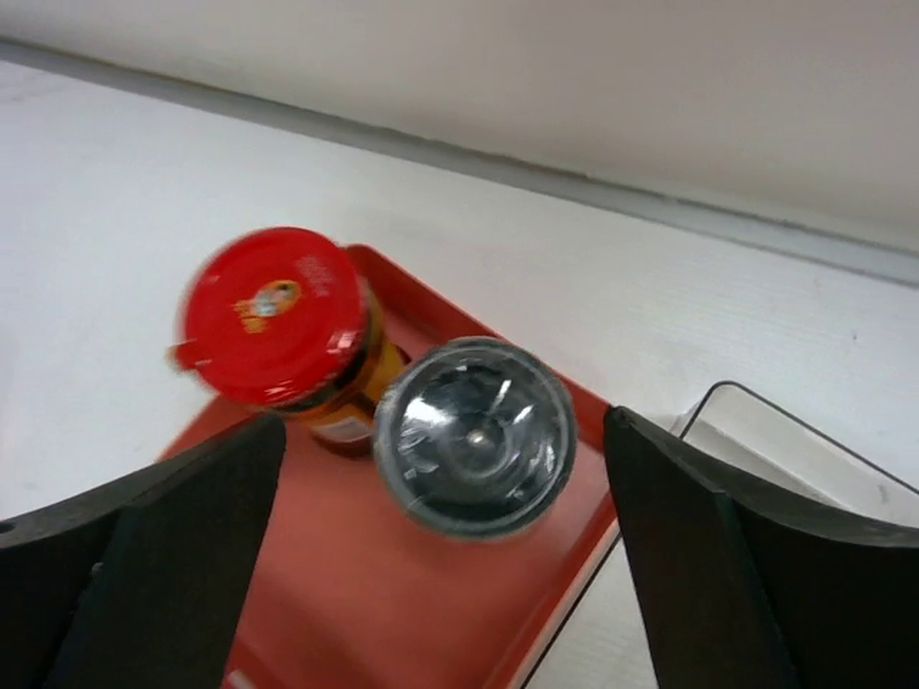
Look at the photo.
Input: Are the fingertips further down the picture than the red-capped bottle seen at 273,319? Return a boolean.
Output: True
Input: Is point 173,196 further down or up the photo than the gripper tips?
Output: Up
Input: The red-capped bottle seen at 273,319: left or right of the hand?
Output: left
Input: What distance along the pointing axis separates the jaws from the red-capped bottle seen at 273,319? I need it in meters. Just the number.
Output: 0.048
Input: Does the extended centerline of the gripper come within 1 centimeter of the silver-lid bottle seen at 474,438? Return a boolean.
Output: False
